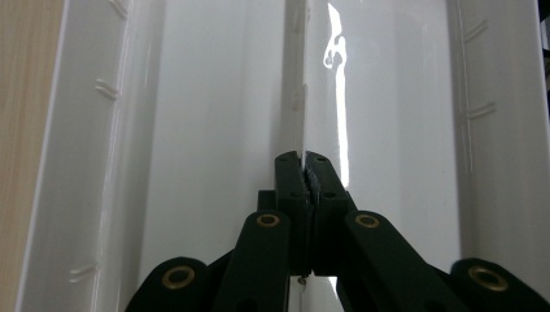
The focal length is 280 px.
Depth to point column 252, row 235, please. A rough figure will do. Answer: 7 centimetres.
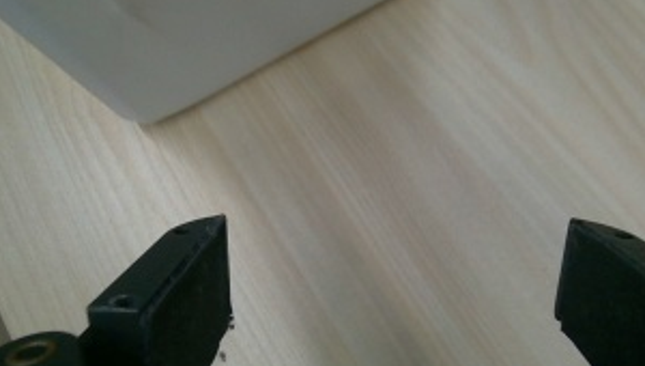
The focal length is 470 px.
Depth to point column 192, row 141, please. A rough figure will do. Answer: 20 centimetres.
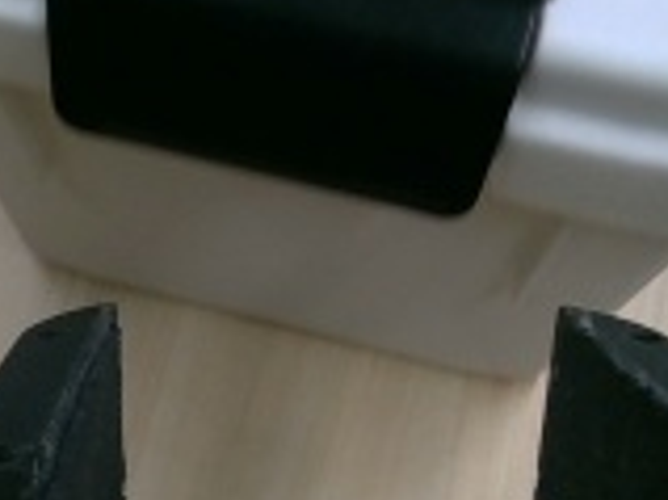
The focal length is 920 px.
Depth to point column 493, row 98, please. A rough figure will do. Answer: 13 centimetres.
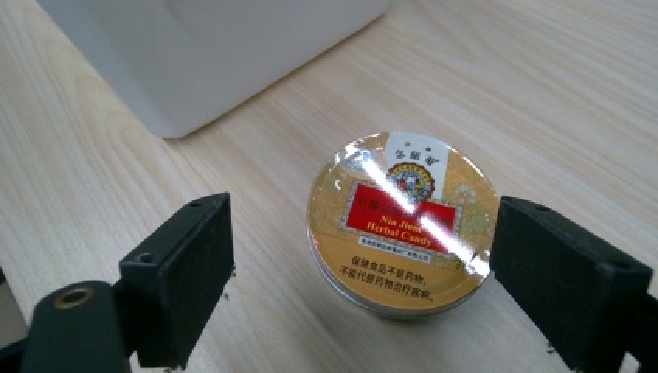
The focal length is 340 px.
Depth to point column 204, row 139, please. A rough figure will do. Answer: 17 centimetres.
